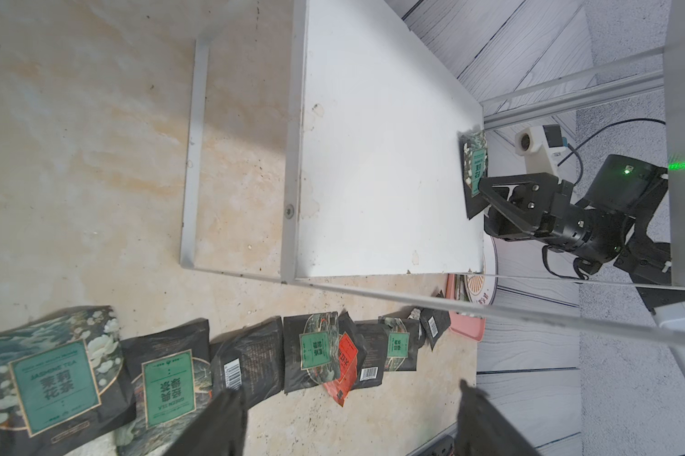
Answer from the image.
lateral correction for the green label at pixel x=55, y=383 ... left
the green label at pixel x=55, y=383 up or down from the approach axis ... down
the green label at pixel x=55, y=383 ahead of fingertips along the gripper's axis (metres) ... 0.078
